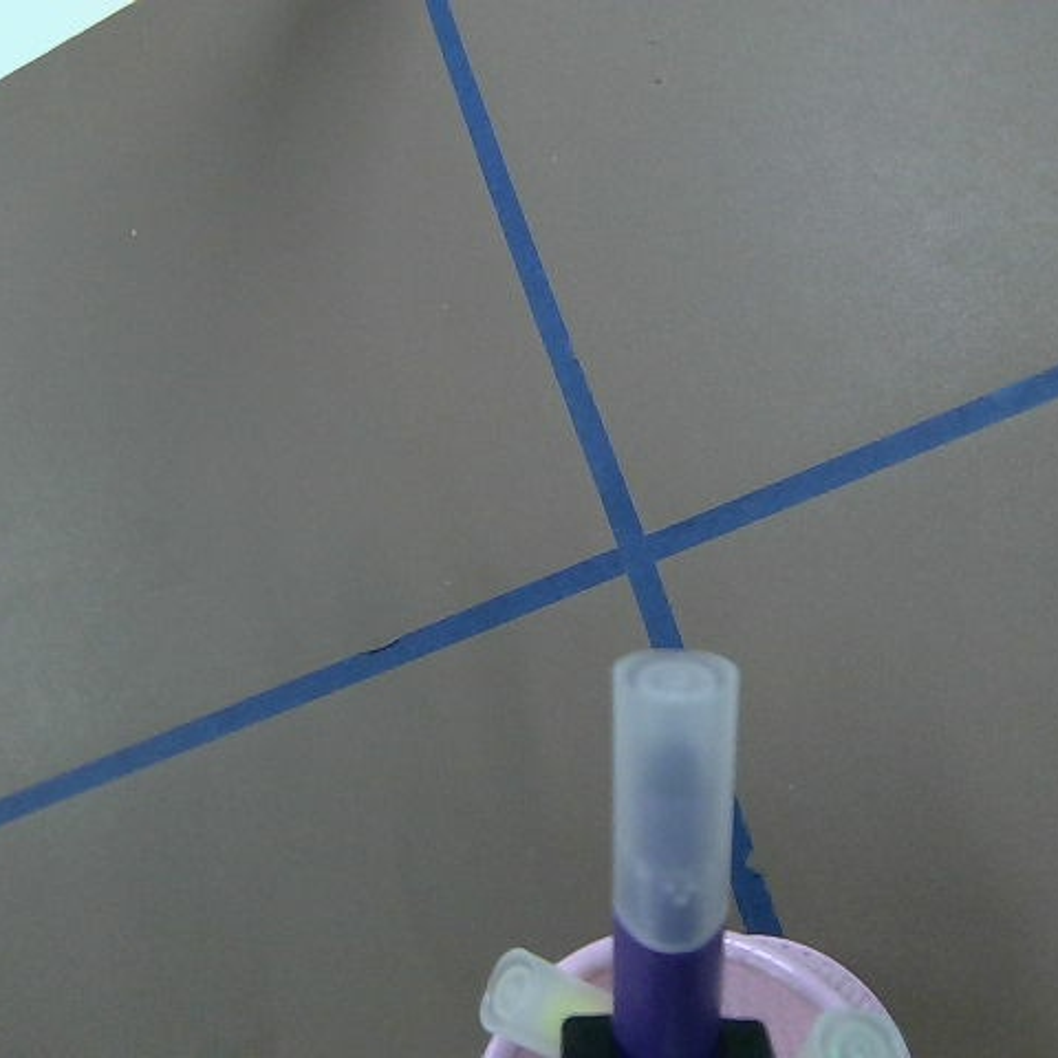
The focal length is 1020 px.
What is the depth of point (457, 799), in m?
0.331
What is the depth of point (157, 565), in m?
0.403
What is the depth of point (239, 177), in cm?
46.3
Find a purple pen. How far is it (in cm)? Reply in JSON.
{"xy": [673, 695], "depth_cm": 13.5}
